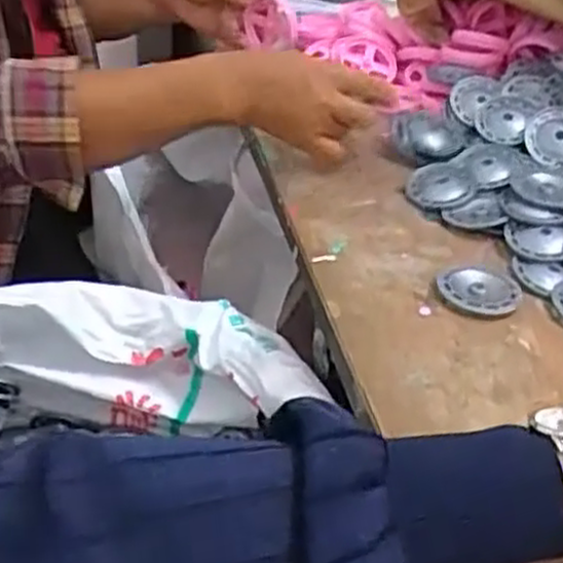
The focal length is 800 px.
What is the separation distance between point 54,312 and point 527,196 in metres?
0.378

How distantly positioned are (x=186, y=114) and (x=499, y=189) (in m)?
0.258

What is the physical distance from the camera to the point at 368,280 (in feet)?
1.780

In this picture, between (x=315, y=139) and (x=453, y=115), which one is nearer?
(x=315, y=139)

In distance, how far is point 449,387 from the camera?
45.8 cm

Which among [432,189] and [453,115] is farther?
[453,115]

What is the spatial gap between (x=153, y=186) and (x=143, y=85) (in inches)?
14.30

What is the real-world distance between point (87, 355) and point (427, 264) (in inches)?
11.23

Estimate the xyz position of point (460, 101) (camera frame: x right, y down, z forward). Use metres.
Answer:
(0.167, -0.168, 0.731)

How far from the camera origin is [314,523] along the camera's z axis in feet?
0.941

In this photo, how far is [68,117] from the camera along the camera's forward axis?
1.985 ft

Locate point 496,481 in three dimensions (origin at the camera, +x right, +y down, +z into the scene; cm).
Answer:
(8.6, 8.0, 31.3)

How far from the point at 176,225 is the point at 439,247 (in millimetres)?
539

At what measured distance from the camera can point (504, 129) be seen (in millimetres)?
694

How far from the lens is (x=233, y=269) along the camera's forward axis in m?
0.860

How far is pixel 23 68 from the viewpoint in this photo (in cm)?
60.4

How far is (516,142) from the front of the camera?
2.248 feet

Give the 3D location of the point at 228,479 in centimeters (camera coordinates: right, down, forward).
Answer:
(-1.9, 7.3, 30.0)

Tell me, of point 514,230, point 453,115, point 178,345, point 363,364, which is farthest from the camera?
point 453,115

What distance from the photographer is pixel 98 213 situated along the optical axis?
91.0 cm

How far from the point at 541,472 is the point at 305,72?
403 mm

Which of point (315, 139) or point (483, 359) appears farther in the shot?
point (315, 139)

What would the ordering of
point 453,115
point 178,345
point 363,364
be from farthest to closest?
point 453,115, point 178,345, point 363,364
